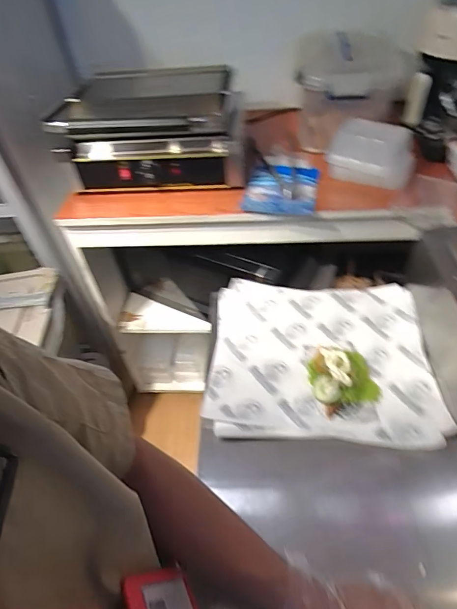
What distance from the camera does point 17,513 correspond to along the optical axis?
0.694 ft

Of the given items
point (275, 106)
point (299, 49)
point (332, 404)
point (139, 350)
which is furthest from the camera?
point (139, 350)

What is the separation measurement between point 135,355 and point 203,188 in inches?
28.53

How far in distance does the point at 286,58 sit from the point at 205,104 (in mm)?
279

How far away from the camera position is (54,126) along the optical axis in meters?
0.796

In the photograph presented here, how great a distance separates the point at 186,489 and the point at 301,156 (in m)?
0.899

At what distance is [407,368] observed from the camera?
64.3cm

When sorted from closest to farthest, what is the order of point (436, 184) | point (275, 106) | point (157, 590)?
point (157, 590), point (436, 184), point (275, 106)

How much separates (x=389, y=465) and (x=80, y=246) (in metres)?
0.844

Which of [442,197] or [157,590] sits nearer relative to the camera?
[157,590]

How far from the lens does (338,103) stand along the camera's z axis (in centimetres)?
92.9

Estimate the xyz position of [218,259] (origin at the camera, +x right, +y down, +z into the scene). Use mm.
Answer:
(-25, -117, 1006)

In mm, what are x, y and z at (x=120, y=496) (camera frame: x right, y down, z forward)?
(-79, 141, 284)

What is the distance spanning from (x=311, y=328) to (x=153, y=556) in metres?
0.476

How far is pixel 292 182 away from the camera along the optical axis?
3.015 feet

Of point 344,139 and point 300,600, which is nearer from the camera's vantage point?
point 300,600

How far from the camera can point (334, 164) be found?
36.84 inches

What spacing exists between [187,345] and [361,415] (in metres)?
0.919

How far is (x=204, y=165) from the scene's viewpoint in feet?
2.971

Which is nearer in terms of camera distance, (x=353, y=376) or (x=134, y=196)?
(x=353, y=376)

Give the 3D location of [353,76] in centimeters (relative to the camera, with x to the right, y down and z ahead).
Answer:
(28.2, -51.3, 87.4)

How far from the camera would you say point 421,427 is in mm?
569

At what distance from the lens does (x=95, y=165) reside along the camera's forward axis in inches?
36.00
